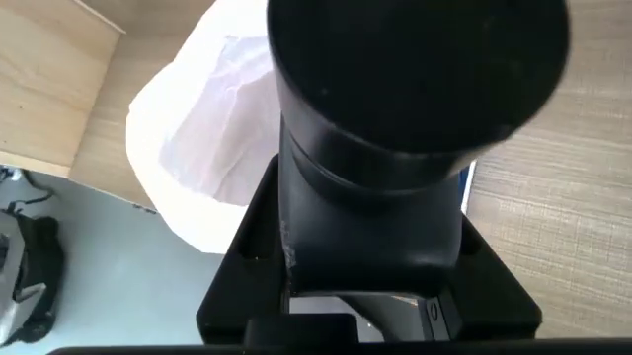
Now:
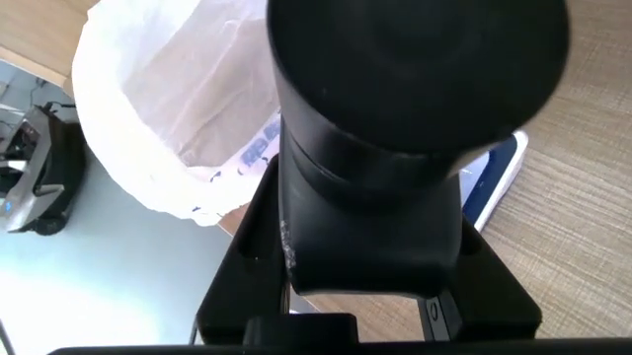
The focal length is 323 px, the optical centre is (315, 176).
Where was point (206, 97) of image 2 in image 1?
[223, 151]
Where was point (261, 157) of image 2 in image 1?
hidden
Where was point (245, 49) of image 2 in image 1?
[247, 106]
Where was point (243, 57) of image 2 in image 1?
[246, 113]
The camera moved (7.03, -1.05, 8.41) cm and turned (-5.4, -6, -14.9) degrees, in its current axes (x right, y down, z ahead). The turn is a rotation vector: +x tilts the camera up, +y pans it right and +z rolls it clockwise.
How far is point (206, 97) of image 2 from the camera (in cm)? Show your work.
Same point in image 1: (223, 151)
Lens distortion: small
Without the rotation = (223, 151) rotated by (5.4, 6, 14.9) degrees = (270, 103)
Parallax in x = 270 - 206 = 64 px
Pixels from centre = 270 - 315 = -45 px
Depth = (focal length * move right - pixels from centre * move ahead) / parallax = (323 * 7.03 - (-45) * 8.41) / 64 = (2270.69 - (-378.45)) / 64 = 2649.14 / 64 = 41.4 cm
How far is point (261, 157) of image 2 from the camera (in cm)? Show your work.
Same point in image 1: hidden, so can't triangulate
Estimated depth ≈ 31.8 cm
